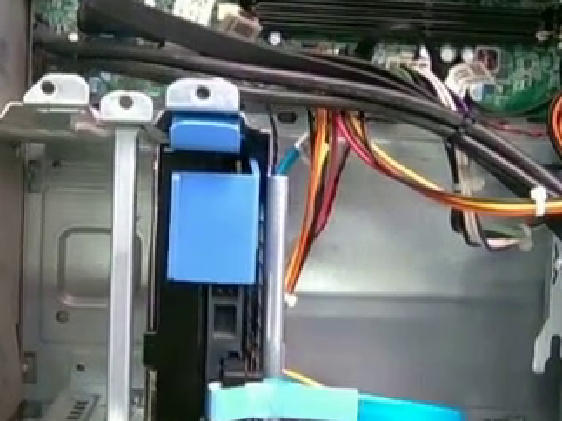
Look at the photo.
What's the range from the camera to the disk at x=209, y=284? Round it. Answer: 7 inches
Work out which of the spot at x=194, y=211 and the spot at x=324, y=310 is closer to the camera. Answer: the spot at x=194, y=211
Which of these two is further from the camera: the spot at x=439, y=324, the spot at x=157, y=190? Answer: the spot at x=439, y=324
depth of the spot at x=185, y=103
Round it. Answer: 6 inches
Need the farther of the spot at x=458, y=190 and the spot at x=235, y=347 from the camera. Answer: the spot at x=458, y=190
need distance the disk at x=209, y=284 to the spot at x=439, y=324
Round it. Answer: 8 inches
